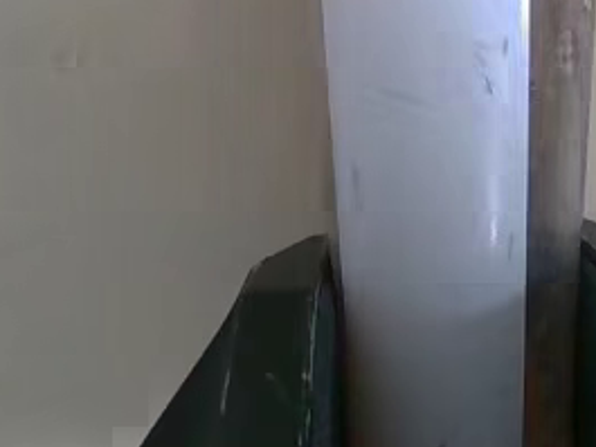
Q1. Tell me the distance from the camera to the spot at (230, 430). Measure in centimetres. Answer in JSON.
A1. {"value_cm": 6.7}

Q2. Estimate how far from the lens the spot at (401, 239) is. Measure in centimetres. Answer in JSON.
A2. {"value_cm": 7.4}

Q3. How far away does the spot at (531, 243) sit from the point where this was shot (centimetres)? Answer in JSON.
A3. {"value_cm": 7.4}

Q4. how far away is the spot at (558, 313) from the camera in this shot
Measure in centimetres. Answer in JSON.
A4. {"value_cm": 7.9}

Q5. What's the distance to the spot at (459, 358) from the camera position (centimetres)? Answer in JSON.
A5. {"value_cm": 7.6}

